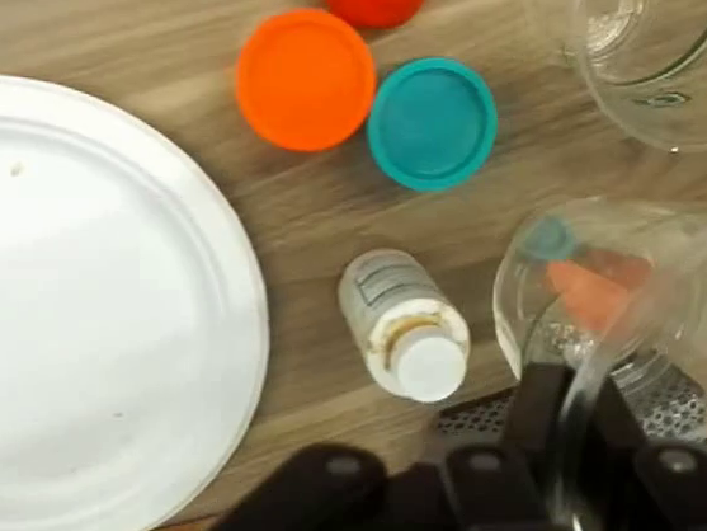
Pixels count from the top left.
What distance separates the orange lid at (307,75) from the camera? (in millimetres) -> 343 millimetres
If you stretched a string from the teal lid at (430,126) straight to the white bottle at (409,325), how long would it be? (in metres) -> 0.078 metres
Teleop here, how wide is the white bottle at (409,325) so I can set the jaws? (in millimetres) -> 39 millimetres
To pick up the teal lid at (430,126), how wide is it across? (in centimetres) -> 4.9 centimetres
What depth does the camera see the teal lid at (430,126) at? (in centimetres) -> 36.2 centimetres
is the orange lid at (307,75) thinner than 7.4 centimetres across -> Yes
